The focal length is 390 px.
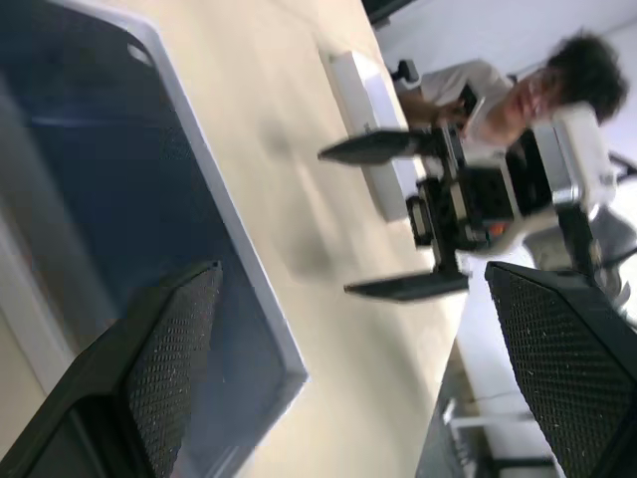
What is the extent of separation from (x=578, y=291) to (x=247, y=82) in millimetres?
260

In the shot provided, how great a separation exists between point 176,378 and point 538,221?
0.196 m

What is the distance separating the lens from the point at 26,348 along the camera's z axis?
11.1 centimetres

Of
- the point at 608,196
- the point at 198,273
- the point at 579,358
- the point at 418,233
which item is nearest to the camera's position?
the point at 579,358

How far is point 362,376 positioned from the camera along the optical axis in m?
0.284

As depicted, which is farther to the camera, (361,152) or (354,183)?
(354,183)

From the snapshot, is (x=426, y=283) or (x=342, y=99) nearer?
(x=426, y=283)

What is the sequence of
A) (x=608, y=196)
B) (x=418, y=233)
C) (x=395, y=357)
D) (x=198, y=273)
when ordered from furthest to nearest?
(x=395, y=357) → (x=418, y=233) → (x=608, y=196) → (x=198, y=273)

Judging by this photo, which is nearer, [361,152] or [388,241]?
[361,152]

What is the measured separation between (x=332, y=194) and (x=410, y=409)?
0.193m

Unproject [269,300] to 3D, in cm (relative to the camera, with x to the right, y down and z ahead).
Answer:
(-2.5, 3.0, 19.8)

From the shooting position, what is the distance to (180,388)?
76 mm

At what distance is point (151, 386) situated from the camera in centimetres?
6.4

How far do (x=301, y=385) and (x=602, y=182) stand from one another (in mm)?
170

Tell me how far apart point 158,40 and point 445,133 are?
172 millimetres

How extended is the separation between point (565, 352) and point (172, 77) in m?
0.190

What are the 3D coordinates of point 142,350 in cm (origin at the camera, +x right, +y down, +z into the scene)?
(-2.8, 1.7, 6.2)

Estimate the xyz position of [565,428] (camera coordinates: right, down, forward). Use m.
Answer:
(0.044, 0.034, 0.070)

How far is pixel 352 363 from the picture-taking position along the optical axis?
0.909 feet

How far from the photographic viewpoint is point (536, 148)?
0.612ft

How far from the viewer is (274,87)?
12.26 inches

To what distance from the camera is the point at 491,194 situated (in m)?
0.220

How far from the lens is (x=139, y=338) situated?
0.207 feet
